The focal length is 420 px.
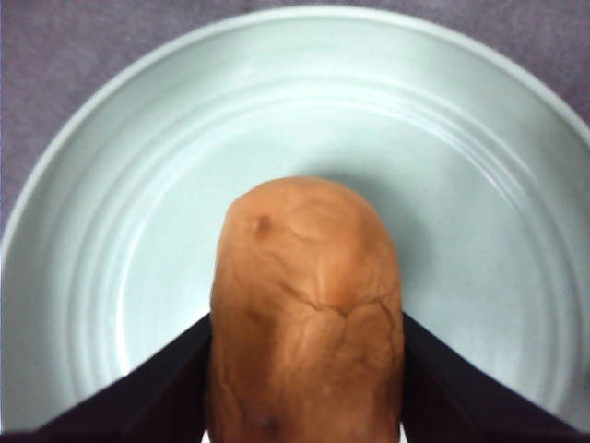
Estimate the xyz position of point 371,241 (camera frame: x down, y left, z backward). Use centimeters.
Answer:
(0.5, -1.6, -9.8)

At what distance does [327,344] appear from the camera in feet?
0.279

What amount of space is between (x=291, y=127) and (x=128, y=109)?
0.054 meters

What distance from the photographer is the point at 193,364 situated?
85 mm

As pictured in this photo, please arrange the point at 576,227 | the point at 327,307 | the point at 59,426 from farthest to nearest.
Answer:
1. the point at 576,227
2. the point at 327,307
3. the point at 59,426

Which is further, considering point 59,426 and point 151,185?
point 151,185

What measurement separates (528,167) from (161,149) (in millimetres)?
120

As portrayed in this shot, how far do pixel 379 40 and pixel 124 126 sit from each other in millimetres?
87

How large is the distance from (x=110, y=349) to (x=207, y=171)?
70mm

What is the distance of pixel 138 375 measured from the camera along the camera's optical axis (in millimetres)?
78

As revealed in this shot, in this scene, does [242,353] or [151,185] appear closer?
[242,353]

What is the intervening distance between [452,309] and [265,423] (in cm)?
7.8

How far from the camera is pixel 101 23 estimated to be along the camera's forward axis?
6.52 inches

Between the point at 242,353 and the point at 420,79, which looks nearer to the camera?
the point at 242,353

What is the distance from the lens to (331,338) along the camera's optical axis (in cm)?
8.6

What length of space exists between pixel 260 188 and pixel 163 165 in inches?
2.15

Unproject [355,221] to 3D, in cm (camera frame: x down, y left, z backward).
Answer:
(0.0, -1.2, -9.8)

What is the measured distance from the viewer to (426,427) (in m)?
0.085

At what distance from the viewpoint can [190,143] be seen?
0.145 m

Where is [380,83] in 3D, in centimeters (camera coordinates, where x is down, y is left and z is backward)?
(-4.5, -2.5, -13.8)

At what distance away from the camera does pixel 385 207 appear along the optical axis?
0.461 feet

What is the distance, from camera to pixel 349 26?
13.2cm

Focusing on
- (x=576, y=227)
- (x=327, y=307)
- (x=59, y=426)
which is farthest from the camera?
(x=576, y=227)
